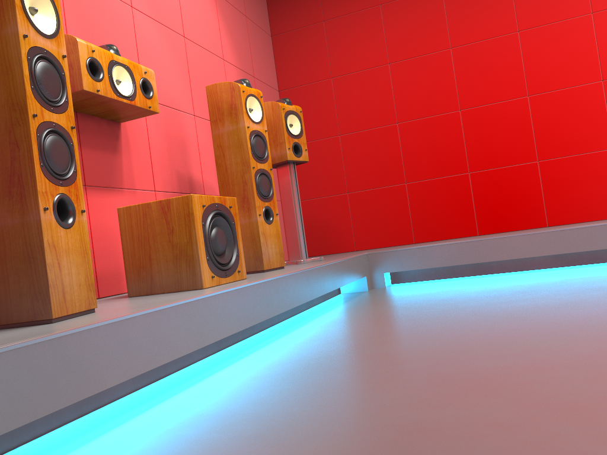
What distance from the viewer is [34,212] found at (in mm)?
1367

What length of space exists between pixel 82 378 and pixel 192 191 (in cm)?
208

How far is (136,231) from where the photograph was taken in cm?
206

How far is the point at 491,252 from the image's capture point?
10.9 ft

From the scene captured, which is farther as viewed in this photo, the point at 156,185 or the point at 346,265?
the point at 346,265

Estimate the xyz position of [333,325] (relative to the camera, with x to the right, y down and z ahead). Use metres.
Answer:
(0.13, 0.43, 2.28)

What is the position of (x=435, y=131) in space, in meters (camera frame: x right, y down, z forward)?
(1.06, -0.77, 4.22)

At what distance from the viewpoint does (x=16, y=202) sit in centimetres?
138

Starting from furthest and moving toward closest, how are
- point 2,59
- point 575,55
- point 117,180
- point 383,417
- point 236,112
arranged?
point 575,55, point 236,112, point 117,180, point 2,59, point 383,417

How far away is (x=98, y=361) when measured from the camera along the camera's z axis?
1180 millimetres

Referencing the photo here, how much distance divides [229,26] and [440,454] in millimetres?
3672

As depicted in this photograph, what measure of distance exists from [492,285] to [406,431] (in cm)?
212

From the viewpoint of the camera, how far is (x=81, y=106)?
88.8 inches

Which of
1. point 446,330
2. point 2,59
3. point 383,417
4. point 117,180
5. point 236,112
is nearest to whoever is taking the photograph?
point 383,417

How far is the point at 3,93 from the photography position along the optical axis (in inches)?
54.6

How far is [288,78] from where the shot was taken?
4.65 m

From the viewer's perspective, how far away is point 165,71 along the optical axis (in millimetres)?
3032

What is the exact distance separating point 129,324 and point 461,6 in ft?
12.6

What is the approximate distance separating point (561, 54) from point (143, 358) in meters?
3.81

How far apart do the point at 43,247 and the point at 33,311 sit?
0.17 metres

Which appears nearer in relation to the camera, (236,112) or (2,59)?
(2,59)

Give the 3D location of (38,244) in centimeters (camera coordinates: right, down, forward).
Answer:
(-69, 5, 136)

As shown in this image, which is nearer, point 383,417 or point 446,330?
point 383,417
